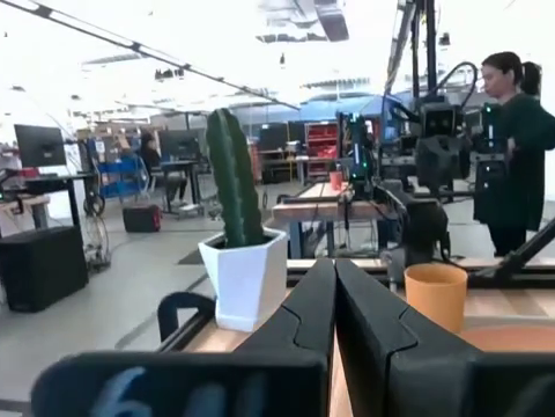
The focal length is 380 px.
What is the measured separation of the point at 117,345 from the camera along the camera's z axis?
8.162 ft

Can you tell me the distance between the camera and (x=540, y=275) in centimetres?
64.8

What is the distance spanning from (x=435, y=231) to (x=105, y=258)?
14.304 feet

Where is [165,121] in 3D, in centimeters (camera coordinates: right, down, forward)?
(-152.0, -119.8, 525.6)

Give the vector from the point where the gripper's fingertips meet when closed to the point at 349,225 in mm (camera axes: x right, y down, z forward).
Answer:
(334, 61, 1683)

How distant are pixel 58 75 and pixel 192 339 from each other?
4911 millimetres

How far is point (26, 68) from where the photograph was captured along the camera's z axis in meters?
4.288

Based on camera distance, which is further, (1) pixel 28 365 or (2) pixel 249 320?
(1) pixel 28 365

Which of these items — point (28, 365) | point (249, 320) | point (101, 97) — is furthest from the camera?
point (101, 97)

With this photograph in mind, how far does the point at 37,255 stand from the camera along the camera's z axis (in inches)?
124.66

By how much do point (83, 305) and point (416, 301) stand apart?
3.387 meters

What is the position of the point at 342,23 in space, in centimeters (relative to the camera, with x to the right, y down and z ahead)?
(81.0, -227.0, 456.8)

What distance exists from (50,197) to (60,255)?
81.7cm

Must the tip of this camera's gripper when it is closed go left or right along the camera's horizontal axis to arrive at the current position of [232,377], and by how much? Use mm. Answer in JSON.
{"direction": "left", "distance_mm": 22}

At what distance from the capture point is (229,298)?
0.596 meters

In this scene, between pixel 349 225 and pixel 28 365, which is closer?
pixel 349 225

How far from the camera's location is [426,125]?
1.819 ft

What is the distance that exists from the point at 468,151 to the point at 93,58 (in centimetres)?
518.0

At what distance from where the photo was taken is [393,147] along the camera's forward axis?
1.856 ft

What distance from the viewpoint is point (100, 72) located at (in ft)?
15.721

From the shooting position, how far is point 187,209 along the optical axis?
5789 millimetres

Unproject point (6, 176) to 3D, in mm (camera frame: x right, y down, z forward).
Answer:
(-2545, -299, 3674)

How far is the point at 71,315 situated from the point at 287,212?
87.33 inches

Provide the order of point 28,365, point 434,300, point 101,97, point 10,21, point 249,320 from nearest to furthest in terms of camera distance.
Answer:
point 434,300 < point 249,320 < point 28,365 < point 10,21 < point 101,97

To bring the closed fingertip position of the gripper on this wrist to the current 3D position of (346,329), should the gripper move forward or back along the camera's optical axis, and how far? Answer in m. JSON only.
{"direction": "back", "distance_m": 0.024}

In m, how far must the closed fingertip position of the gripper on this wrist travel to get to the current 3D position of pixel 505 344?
0.450

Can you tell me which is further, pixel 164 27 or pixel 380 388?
pixel 164 27
